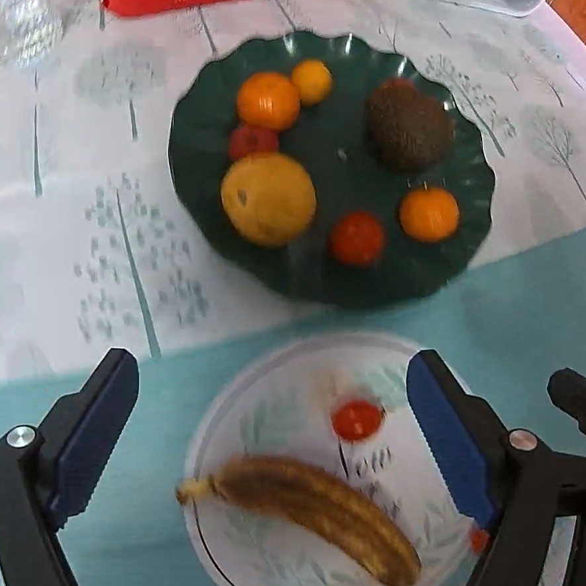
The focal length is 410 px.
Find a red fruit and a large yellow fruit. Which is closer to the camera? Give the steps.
Red fruit: at (245, 139), depth ≈ 26.1 cm
Large yellow fruit: at (268, 192), depth ≈ 22.4 cm
Depths: 22.4 < 26.1
Closer: large yellow fruit
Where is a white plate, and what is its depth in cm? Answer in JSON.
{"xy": [271, 565], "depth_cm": 18.9}
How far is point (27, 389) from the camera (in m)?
0.214
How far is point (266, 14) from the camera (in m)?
0.363
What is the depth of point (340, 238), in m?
0.244
